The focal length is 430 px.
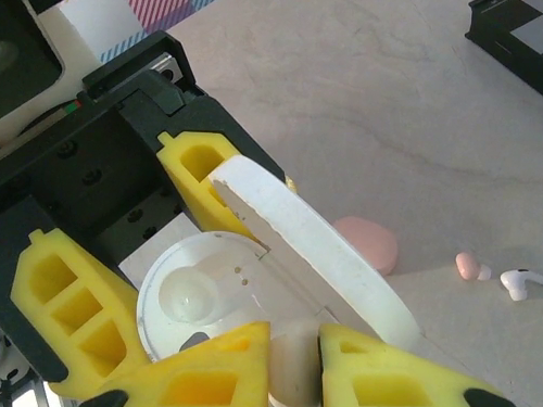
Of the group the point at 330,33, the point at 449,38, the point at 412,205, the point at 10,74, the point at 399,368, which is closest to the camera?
the point at 399,368

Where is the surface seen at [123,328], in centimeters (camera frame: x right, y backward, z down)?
(-3.8, -11.2, 3.2)

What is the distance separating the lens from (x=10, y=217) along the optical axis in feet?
0.393

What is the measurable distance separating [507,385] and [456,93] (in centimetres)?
27.3

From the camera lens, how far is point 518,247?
0.331 meters

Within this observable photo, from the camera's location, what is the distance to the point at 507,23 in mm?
398

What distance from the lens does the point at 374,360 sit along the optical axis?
73 mm

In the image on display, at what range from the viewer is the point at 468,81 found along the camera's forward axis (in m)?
0.425

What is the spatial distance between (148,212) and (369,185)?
268mm

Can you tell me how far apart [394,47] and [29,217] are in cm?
45.3

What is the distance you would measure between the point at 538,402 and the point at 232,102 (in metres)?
0.401

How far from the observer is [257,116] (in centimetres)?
47.8

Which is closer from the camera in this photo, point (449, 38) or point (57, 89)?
point (57, 89)

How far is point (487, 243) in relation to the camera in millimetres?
339

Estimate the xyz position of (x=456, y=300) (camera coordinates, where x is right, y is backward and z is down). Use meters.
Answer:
(0.143, -0.324, 0.074)

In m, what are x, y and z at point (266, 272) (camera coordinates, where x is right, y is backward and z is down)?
(-0.001, -0.113, 0.018)

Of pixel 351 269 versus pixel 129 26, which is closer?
pixel 351 269

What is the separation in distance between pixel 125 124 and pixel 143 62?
25mm

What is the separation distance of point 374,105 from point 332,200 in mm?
121

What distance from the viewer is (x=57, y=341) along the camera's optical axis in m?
0.109

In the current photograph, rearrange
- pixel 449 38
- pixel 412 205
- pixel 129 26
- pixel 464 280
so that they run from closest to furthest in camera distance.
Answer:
pixel 464 280, pixel 412 205, pixel 449 38, pixel 129 26

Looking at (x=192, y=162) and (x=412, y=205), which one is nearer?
(x=192, y=162)

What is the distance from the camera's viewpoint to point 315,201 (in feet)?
1.320
